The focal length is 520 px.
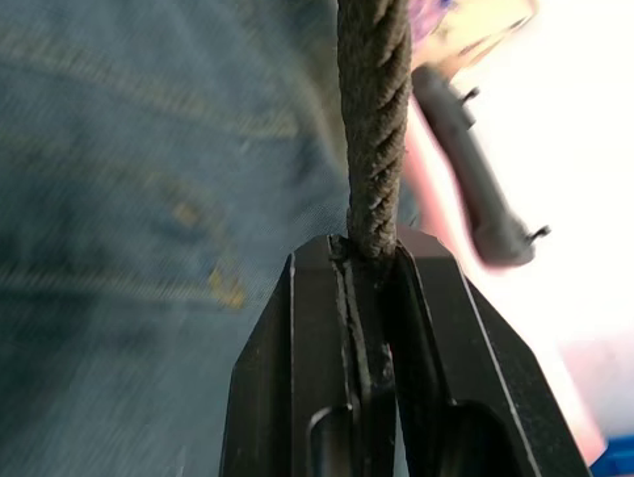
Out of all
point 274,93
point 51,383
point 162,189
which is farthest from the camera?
point 274,93

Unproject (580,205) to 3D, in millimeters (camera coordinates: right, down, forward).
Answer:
(251, -32, 487)

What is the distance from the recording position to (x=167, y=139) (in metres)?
0.17

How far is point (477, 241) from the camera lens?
413mm

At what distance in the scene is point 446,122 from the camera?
45.5 cm

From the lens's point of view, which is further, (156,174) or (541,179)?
(541,179)

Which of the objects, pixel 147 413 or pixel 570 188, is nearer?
pixel 147 413

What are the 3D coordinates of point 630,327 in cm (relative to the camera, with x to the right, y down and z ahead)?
(28.2, 8.0, 45.9)

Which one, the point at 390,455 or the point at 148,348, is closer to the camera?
the point at 390,455

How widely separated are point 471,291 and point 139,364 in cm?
9.4

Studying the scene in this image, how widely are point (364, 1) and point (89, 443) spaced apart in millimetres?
108

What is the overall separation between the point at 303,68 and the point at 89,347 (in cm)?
20.2

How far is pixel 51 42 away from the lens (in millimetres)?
144

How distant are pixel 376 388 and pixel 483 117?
1.707 feet

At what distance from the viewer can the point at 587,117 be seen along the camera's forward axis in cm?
49.1

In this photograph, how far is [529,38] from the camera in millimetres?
518

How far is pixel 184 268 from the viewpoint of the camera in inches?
6.19

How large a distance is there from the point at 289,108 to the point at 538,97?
35.5cm

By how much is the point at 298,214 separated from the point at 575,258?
1.193 ft

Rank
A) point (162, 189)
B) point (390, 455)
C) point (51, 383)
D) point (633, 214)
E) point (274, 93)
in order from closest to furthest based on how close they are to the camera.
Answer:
point (390, 455) < point (51, 383) < point (162, 189) < point (274, 93) < point (633, 214)

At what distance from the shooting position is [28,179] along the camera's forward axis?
12.6 centimetres

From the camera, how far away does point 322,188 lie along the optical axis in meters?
0.25

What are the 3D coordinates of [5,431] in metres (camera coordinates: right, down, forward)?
(-0.063, 0.039, 0.105)
